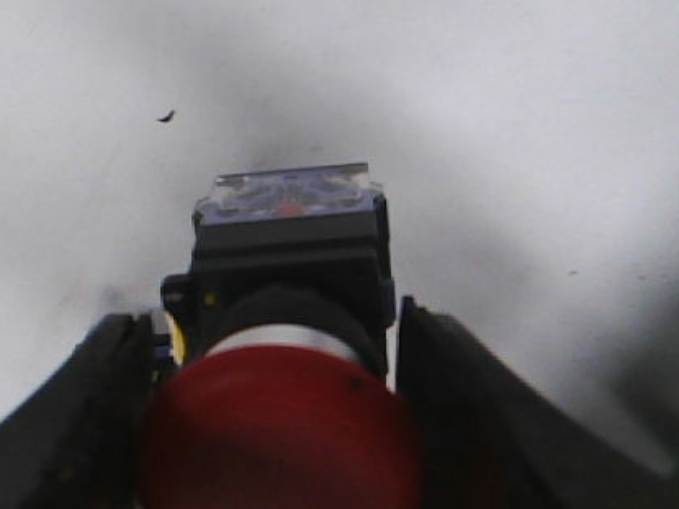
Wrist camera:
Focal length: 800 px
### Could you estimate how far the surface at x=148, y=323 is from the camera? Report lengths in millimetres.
That's 124 millimetres.

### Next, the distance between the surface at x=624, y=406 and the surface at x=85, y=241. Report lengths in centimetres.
Around 16.6 centimetres, point to point.

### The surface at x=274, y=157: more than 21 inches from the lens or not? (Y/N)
N

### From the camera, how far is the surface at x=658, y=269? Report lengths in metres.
Looks like 0.239 metres.

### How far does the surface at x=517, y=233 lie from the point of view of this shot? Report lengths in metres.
Its depth is about 0.231 metres.

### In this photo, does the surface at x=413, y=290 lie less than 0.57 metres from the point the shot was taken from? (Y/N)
Y

